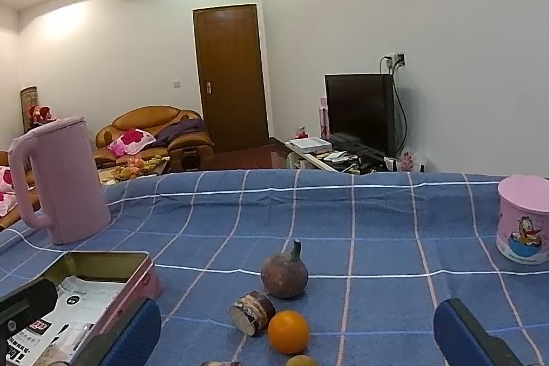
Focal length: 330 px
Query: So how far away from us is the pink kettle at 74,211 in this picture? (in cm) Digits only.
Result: 49.8
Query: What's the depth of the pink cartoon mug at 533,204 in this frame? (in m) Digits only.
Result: 0.312
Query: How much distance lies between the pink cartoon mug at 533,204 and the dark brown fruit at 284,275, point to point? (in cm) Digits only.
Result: 29.5
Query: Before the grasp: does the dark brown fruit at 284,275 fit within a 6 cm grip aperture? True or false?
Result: true
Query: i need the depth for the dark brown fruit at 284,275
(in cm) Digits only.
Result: 32.3
